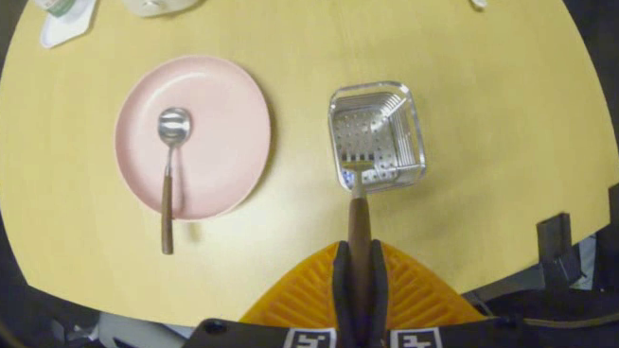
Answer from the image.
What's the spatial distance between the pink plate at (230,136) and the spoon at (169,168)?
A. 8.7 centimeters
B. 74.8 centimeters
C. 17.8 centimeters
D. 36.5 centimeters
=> A
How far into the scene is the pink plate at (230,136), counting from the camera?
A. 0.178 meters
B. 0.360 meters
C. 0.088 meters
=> B
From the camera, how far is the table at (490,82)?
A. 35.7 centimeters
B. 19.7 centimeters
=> A
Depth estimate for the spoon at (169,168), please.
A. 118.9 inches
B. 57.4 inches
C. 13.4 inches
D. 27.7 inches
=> C
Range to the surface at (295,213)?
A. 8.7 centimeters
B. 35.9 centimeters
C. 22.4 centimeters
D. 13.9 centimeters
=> B
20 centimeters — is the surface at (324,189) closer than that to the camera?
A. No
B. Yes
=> A
